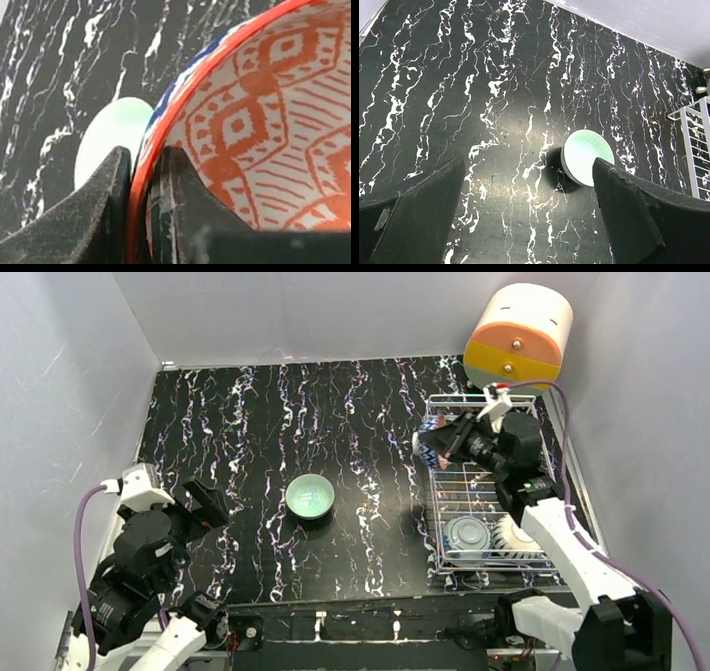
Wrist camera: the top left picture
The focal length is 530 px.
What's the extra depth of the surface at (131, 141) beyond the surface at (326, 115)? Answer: 27.8 cm.
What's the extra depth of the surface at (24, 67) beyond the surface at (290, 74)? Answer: 54.4 cm.
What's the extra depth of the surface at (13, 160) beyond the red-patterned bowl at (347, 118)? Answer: 48.6 cm.
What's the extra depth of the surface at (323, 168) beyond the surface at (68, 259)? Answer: 12.9 cm.
